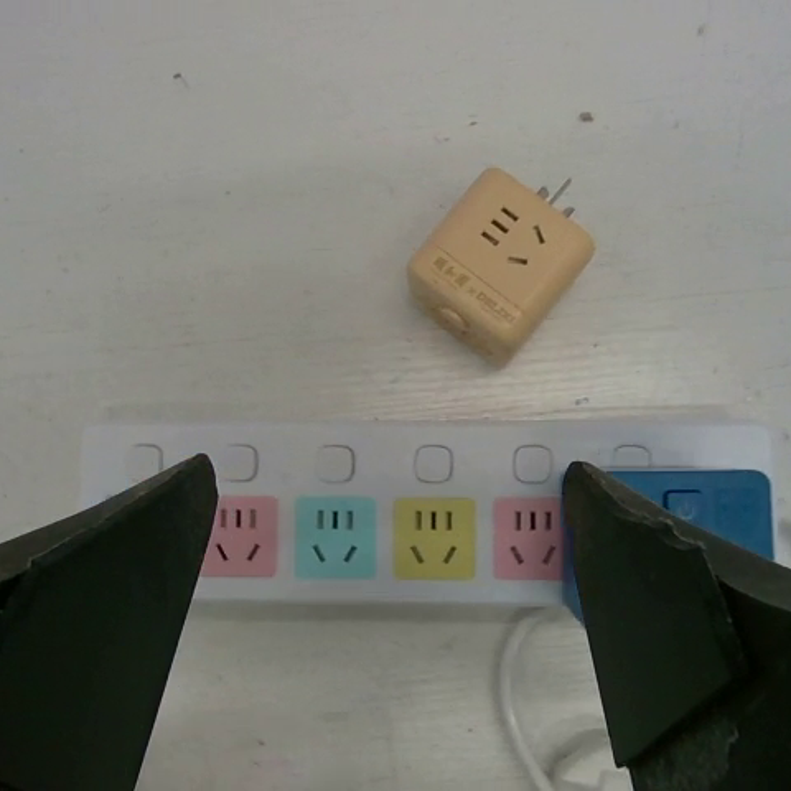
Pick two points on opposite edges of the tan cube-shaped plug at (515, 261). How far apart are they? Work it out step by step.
True size: about 5.5 cm
Edges: (452, 211), (559, 297)
Apparent size = sqrt((559 - 452)^2 + (297 - 211)^2) = 137 px
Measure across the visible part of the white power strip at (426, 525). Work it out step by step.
True size: about 7.5 cm
Edges: (426, 422), (426, 600)
Apparent size = 600 - 422 = 178 px
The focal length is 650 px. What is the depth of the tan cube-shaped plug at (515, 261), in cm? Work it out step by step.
Depth = focal length * true size / apparent size = 650 * 5.5 / 137 = 26.1 cm
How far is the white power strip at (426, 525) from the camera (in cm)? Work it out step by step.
Depth = focal length * true size / apparent size = 650 * 7.5 / 178 = 27.4 cm
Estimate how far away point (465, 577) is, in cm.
27.0
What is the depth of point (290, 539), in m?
0.27
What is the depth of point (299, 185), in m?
0.32
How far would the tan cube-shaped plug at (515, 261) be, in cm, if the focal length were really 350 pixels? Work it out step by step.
Depth = focal length * true size / apparent size = 350 * 5.5 / 137 = 14.1 cm
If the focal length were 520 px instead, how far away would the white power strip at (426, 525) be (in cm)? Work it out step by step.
Depth = focal length * true size / apparent size = 520 * 7.5 / 178 = 21.9 cm
